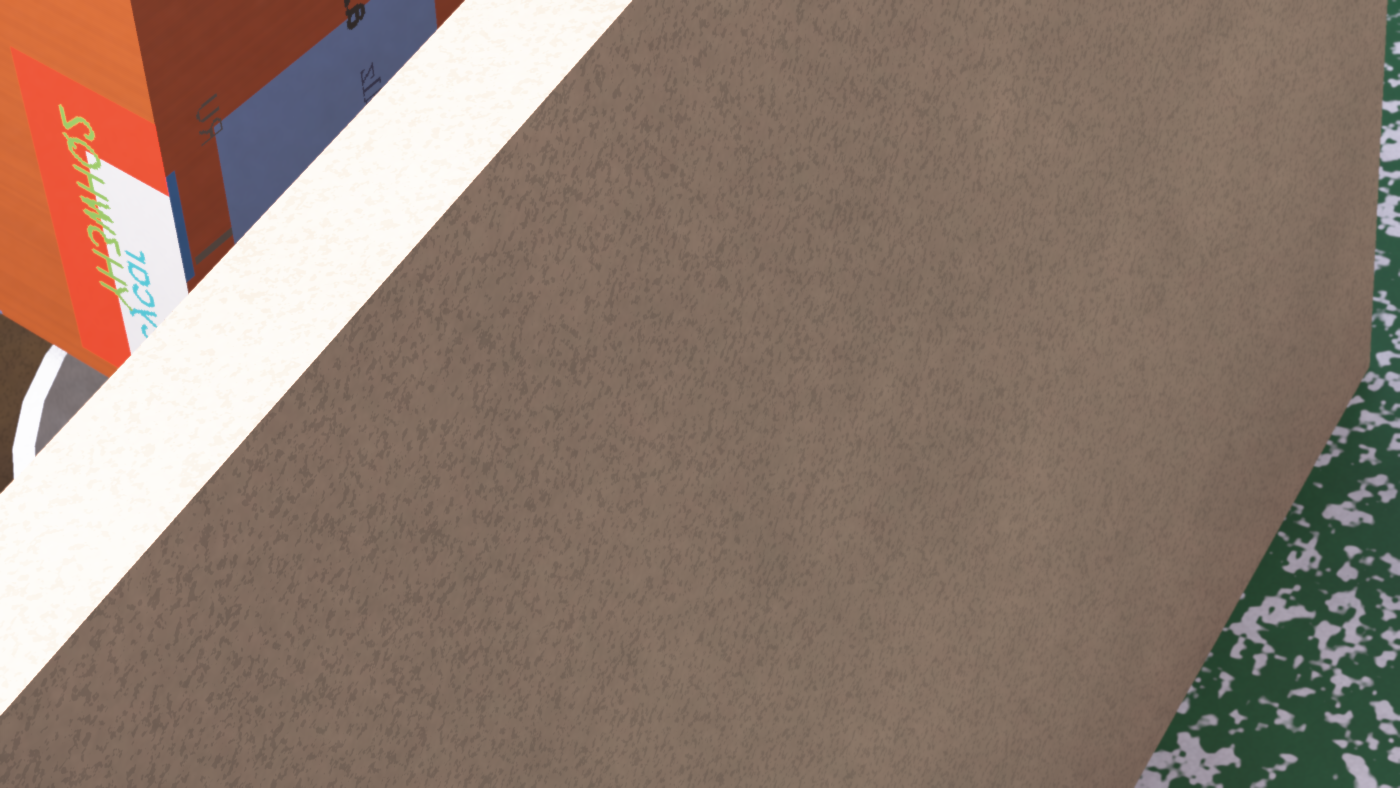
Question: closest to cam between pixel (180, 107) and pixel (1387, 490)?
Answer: pixel (180, 107)

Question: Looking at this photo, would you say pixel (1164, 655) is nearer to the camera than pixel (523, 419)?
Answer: no

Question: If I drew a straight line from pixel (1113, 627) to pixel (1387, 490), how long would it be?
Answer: approximately 92 mm

